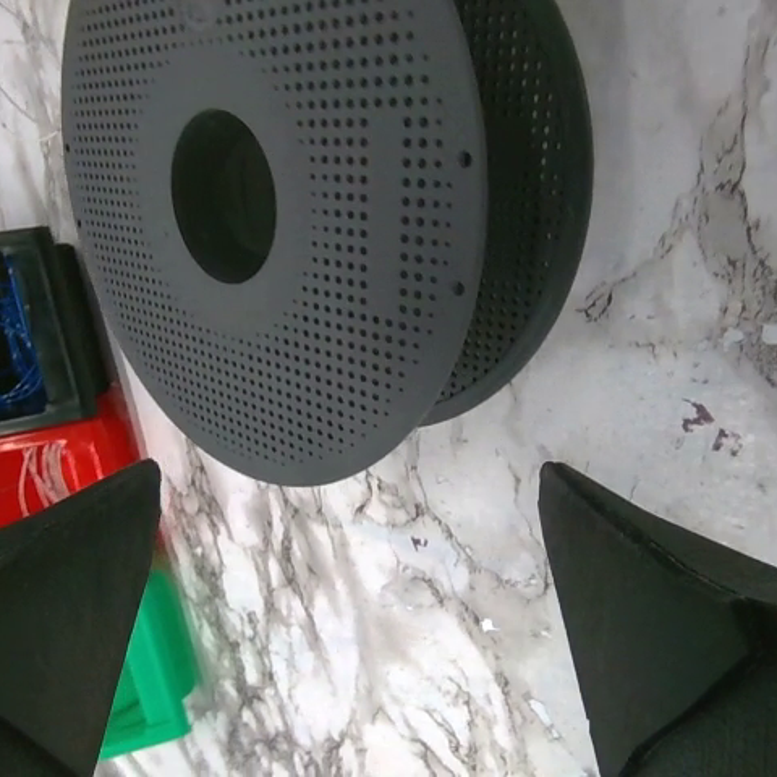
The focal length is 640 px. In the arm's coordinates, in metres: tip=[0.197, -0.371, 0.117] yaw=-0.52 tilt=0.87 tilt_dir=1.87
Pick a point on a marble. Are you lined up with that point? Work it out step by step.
Marble: pixel (377, 619)
Going straight down, the gripper lands at: (550, 379)
Offset right in the image ≈ -0.083 m
Offset up in the image ≈ -0.144 m
Image right, in the arm's axes = (cos(yaw), sin(yaw)) = (cos(-0.52), sin(-0.52)) = (0.868, -0.497)
Image up, in the arm's axes = (-sin(yaw), cos(yaw)) = (0.497, 0.868)
Move = offset right × image right + offset up × image up = -0.083 × (0.868, -0.497) + (-0.144) × (0.497, 0.868) = (-0.144, -0.084) m
New position = tip + move = (0.197, -0.371) + (-0.144, -0.084) = (0.053, -0.455) m
Length of the move = √((-0.144)² + (-0.084)²) = 0.167 m
Lined up (within 0.02 m)? 0.167 ≥ 0.02, so no
